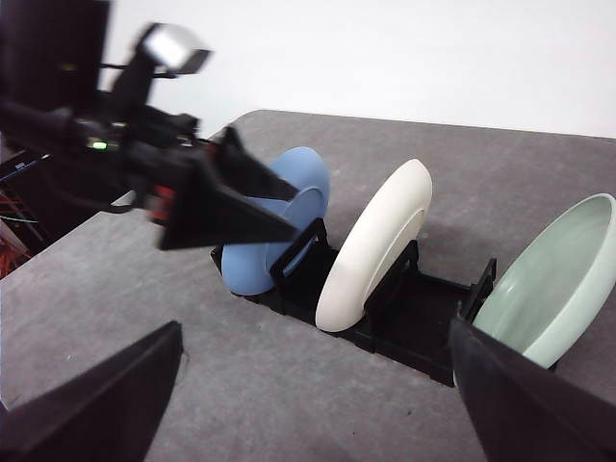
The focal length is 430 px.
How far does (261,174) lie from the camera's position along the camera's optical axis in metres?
0.381

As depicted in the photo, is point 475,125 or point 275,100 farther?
point 275,100

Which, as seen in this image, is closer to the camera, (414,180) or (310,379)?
(414,180)

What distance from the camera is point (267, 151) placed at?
922 millimetres

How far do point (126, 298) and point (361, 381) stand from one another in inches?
15.60

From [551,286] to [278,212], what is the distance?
10.81 inches

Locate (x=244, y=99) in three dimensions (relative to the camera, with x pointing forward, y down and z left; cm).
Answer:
(114.0, -34.0, 18.7)

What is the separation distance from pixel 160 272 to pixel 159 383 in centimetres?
61.9

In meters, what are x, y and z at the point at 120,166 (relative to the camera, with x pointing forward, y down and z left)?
(0.301, -0.044, 0.135)

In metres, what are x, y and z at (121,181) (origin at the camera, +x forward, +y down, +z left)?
(0.309, -0.034, 0.138)

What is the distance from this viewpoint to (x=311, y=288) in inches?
21.92

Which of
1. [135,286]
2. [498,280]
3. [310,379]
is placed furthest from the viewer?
[135,286]

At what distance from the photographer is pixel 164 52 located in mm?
294

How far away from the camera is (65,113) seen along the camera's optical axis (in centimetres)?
28.9

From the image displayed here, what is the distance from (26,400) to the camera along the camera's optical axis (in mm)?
551

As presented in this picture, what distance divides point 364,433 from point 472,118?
0.583 metres

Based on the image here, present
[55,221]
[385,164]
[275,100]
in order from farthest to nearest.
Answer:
1. [55,221]
2. [275,100]
3. [385,164]

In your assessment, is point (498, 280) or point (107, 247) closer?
point (498, 280)

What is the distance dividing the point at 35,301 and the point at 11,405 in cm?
20.8

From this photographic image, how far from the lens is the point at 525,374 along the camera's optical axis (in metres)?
0.091

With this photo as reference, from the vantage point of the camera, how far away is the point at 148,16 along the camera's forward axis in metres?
1.163

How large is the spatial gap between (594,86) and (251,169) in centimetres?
54.0

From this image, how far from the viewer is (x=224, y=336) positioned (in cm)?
54.8
